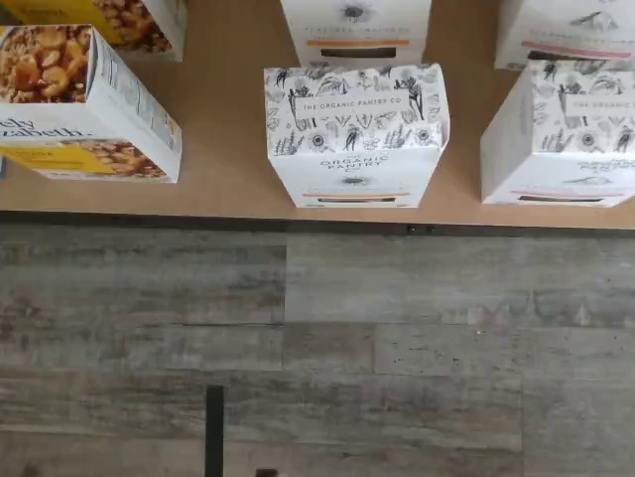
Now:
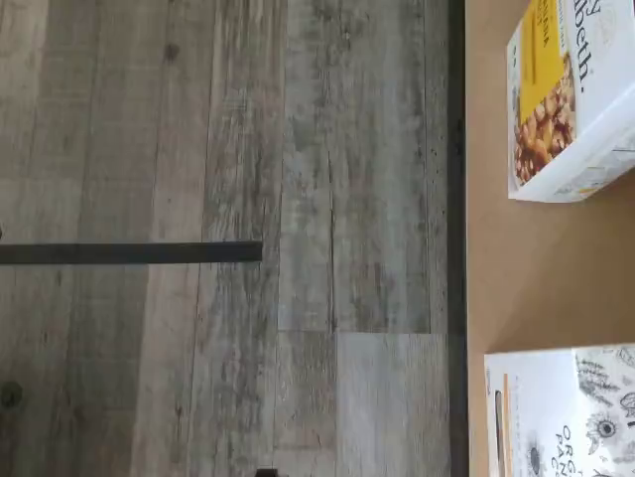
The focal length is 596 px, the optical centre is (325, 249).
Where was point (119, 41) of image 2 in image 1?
out of view
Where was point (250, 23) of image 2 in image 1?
out of view
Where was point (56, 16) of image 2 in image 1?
out of view
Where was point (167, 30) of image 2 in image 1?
out of view
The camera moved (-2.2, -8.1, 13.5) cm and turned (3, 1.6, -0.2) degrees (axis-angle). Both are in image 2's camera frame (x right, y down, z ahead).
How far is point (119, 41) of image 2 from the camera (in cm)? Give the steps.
Same point in image 1: out of view, so can't triangulate
Estimated depth ≈ 60.6 cm
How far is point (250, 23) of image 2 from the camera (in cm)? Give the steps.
Same point in image 1: out of view, so can't triangulate
Estimated depth ≈ 60.3 cm
